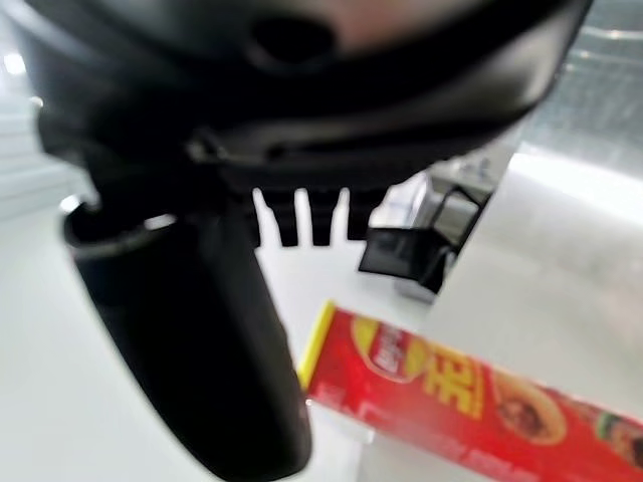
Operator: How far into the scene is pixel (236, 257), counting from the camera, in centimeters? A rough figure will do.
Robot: 7cm.
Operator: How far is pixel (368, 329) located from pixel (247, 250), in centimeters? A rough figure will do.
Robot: 14cm.
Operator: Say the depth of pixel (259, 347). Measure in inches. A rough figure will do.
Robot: 3in.
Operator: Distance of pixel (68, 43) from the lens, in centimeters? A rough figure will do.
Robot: 4cm.
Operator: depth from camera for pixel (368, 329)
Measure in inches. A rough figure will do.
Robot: 8in.
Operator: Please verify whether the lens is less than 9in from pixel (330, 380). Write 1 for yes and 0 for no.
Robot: 1
